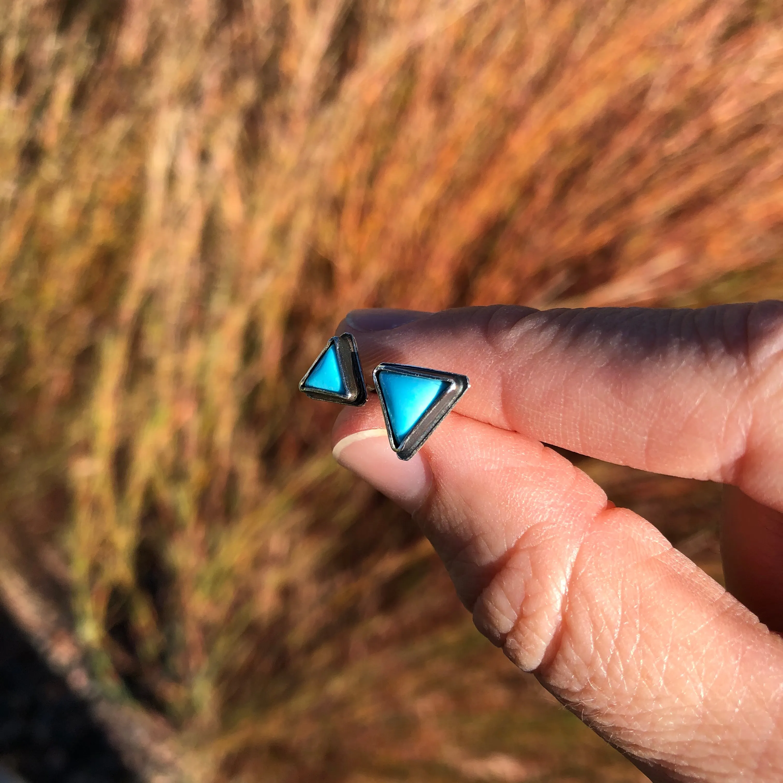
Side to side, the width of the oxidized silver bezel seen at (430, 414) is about 0.010 meters.
